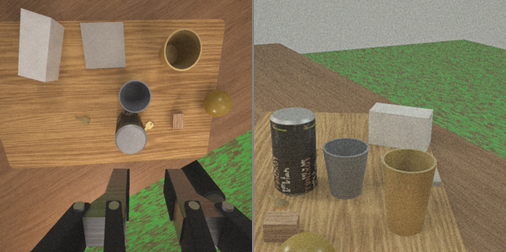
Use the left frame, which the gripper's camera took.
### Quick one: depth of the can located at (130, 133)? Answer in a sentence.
The distance between the lens and the can located at (130, 133) is 31.5 cm.

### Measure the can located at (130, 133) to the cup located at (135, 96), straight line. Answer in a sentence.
The straight-line distance between the can located at (130, 133) and the cup located at (135, 96) is 13.0 cm.

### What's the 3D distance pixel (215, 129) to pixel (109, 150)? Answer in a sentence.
Measured point to point, pixel (215, 129) and pixel (109, 150) are 31.3 cm apart.

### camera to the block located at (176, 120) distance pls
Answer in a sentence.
Measured from the camera, the block located at (176, 120) is 40.7 cm away.

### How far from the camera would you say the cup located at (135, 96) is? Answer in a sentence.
The cup located at (135, 96) sits 40.9 cm from the camera.

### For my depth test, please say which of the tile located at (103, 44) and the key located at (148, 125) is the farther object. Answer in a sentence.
Of the tile located at (103, 44) and the key located at (148, 125), the more remote from the camera is the key.

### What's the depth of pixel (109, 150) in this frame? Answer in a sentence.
Along the camera's viewing axis, pixel (109, 150) is 46.5 cm out.

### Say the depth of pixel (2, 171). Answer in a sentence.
Along the camera's viewing axis, pixel (2, 171) is 48.2 cm out.

